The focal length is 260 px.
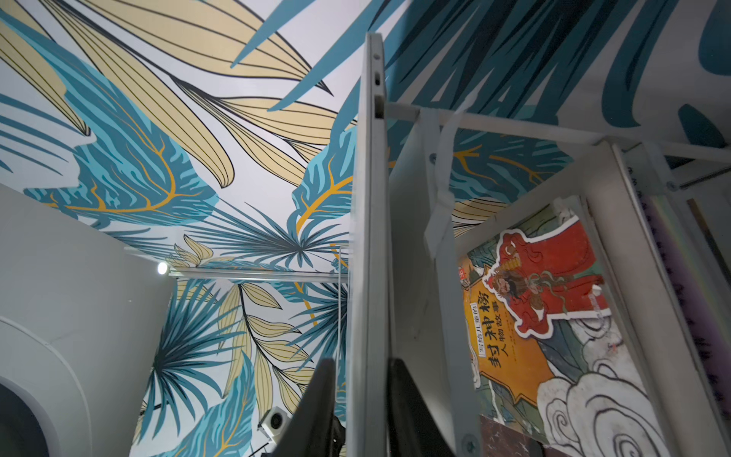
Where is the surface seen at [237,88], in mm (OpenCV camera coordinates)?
(-115, -120, 242)

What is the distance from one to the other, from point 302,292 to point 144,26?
3.015 feet

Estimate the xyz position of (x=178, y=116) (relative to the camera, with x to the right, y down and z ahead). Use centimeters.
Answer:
(-19.6, -10.9, 27.8)

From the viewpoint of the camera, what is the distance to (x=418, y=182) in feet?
0.513

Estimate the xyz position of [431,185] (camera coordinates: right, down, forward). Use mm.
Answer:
(41, -20, 145)

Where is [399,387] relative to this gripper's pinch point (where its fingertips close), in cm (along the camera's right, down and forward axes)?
(1.2, -0.5, -1.8)

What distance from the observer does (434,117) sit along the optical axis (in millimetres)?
163

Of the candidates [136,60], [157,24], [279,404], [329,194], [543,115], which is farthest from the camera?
[279,404]

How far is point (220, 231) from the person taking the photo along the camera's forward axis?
624mm

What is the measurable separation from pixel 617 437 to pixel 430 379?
0.478 feet

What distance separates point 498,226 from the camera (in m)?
0.271

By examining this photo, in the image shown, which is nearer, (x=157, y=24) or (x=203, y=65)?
(x=157, y=24)

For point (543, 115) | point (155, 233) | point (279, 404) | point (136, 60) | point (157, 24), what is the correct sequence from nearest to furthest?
point (157, 24)
point (136, 60)
point (543, 115)
point (155, 233)
point (279, 404)

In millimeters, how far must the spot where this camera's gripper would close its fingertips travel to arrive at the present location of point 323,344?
964

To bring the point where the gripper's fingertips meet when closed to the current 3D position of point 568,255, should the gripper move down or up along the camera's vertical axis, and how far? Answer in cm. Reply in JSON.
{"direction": "up", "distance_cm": 2.9}

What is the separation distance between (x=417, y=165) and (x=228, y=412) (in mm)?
1046

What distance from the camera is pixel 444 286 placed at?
124 mm

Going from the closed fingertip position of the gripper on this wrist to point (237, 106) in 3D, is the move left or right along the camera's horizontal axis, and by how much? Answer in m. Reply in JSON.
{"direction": "left", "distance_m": 0.126}

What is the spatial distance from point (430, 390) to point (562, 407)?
0.513 ft

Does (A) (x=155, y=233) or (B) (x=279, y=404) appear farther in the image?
(B) (x=279, y=404)

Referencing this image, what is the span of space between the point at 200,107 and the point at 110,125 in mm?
126

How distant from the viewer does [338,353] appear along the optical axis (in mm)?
970

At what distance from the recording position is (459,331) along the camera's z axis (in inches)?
4.63

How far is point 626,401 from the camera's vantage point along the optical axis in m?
0.158

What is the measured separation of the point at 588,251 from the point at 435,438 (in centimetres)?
18.8

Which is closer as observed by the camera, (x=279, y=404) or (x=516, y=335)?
(x=516, y=335)

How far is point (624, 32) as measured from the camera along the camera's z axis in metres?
0.182
